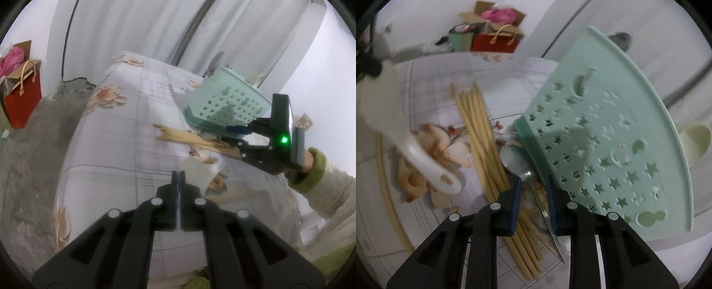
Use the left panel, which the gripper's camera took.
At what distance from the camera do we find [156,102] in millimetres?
299

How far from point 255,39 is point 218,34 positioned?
548mm

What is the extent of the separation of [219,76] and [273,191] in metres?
0.314

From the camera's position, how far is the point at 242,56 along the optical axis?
1.167 m

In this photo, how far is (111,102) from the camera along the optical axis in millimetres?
231

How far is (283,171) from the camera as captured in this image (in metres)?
0.192

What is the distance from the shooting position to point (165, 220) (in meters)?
0.069

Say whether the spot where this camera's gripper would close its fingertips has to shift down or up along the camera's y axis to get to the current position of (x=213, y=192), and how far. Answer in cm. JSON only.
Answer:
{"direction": "down", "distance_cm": 4.6}

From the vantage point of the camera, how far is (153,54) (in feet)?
3.074

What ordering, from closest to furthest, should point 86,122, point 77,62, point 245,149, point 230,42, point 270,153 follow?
point 86,122 < point 270,153 < point 245,149 < point 77,62 < point 230,42

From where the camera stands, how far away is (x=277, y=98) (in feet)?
0.563

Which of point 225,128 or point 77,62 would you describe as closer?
point 225,128

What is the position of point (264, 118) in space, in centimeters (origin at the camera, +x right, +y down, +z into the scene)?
(19.0, -5.0, 25.7)

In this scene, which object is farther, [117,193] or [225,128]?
[225,128]

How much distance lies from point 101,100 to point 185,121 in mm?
184

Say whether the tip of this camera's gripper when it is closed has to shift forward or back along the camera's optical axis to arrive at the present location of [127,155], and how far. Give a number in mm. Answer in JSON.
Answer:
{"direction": "forward", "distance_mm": 47}

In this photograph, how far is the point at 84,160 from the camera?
0.141 metres

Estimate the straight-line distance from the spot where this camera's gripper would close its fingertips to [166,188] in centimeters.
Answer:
3.4

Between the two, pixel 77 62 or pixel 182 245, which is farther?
pixel 77 62

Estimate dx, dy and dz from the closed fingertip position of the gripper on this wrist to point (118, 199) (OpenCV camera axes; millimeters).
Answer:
(-68, 30, 1)

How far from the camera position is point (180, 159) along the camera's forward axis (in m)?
0.219

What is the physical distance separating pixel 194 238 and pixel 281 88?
1.629 meters

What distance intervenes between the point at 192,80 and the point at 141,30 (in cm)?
70.7

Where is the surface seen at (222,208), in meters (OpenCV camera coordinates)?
(0.067, 0.104, 0.187)

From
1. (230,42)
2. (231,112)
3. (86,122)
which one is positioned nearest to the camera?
(86,122)

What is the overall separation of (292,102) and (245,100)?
1703 millimetres

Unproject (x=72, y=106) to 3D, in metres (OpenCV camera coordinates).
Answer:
(-0.762, -0.251, 0.734)
